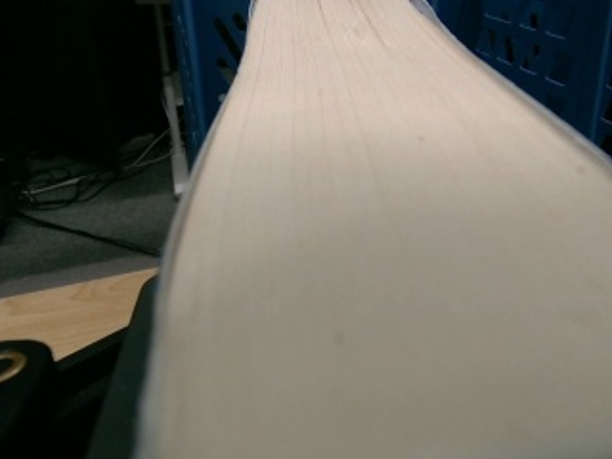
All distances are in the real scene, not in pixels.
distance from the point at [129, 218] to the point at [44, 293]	4.3 ft
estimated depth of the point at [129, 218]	5.2 ft
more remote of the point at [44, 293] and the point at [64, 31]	the point at [64, 31]
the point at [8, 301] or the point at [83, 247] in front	the point at [8, 301]
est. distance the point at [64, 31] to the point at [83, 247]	2.3 ft
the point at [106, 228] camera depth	5.0 ft
